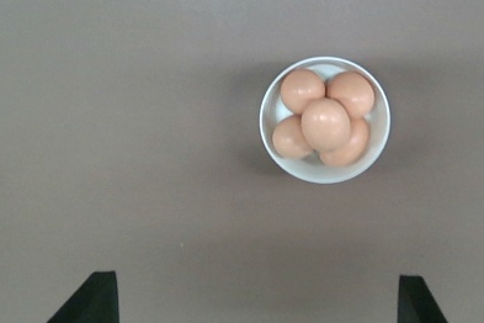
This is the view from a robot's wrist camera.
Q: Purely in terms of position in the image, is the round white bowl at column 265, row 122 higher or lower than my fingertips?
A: higher
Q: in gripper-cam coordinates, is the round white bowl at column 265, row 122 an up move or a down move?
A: up
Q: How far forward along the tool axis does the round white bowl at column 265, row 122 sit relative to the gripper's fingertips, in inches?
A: 11.5
